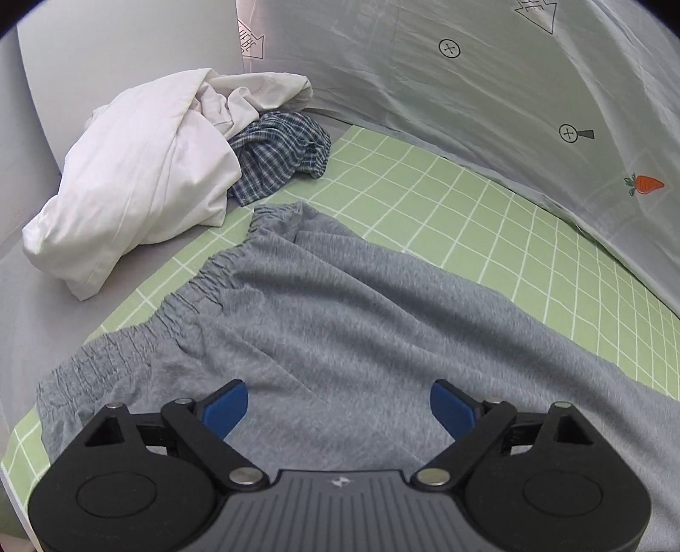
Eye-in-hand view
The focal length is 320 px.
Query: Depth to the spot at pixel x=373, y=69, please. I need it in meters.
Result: 0.372
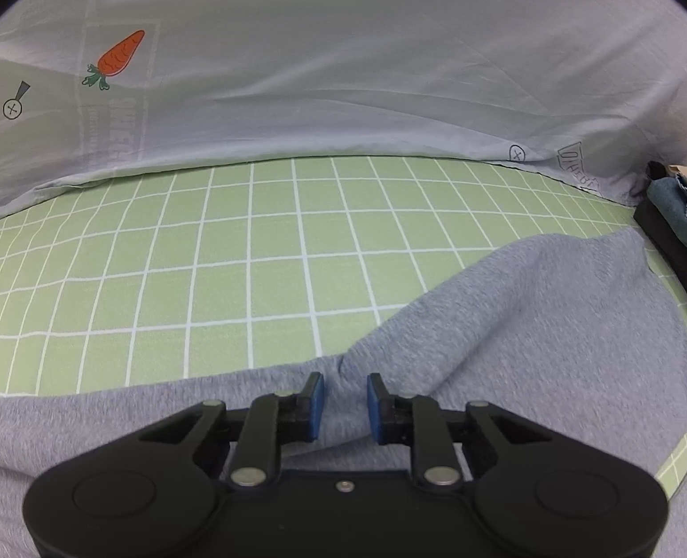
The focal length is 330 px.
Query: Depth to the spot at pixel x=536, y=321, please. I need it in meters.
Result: 0.205
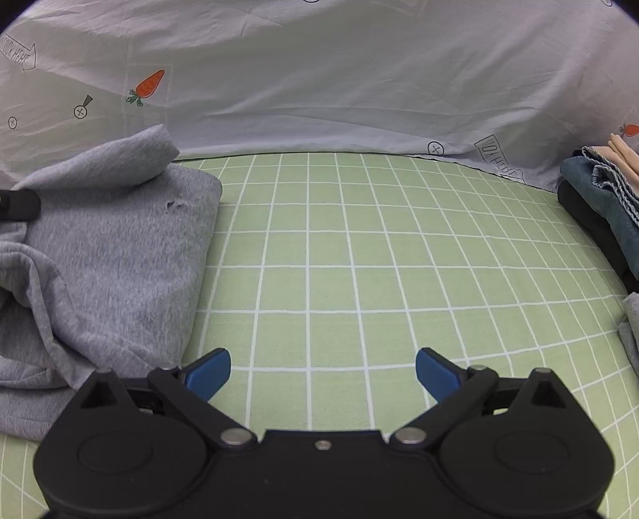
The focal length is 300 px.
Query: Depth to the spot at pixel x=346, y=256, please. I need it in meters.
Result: 0.260
